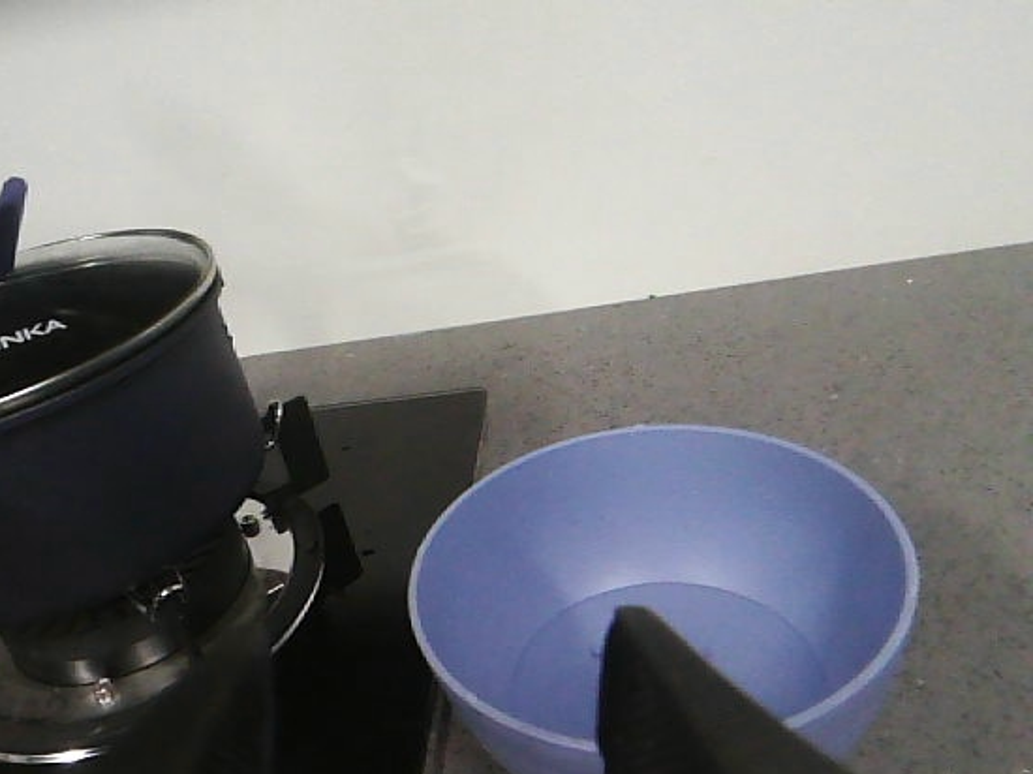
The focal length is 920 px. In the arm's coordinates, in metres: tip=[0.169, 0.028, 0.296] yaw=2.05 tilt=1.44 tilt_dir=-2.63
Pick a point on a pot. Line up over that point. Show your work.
Pot: at (46, 423)
Where the gripper would land: below the picture
Gap right in the picture ≈ -0.136 m
Gap up in the picture ≈ 0.179 m
Picture right, in the arm's axes = (cos(yaw), sin(yaw)) = (cos(2.05), sin(2.05)) = (-0.461, 0.887)
Picture up, in the arm's axes = (-sin(yaw), cos(yaw)) = (-0.887, -0.461)
Move = gap right × picture right + gap up × picture up = -0.136 × (-0.461, 0.887) + 0.179 × (-0.887, -0.461) = (-0.096, -0.203) m
Target = tip + move = (0.169, 0.028) + (-0.096, -0.203) = (0.073, -0.175) m
Length of the move = √((-0.096)² + (-0.203)²) = 0.225 m
Lined up before moving (within 0.02 m)? 0.225 ≥ 0.02, so no
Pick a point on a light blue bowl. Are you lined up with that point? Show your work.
Light blue bowl: at (780, 564)
Where the gripper would land: below the picture
Gap right in the picture ≈ 0.094 m
Gap up in the picture ≈ 0.178 m
Picture right, in the arm's axes = (cos(yaw), sin(yaw)) = (cos(2.05), sin(2.05)) = (-0.461, 0.887)
Picture up, in the arm's axes = (-sin(yaw), cos(yaw)) = (-0.887, -0.461)
Move = gap right × picture right + gap up × picture up = 0.094 × (-0.461, 0.887) + 0.178 × (-0.887, -0.461) = (-0.201, 0.001) m
Target = tip + move = (0.169, 0.028) + (-0.201, 0.001) = (-0.032, 0.029) m
Length of the move = √((-0.201)² + 0.001²) = 0.201 m
Lined up (within 0.02 m)? 0.201 ≥ 0.02, so no
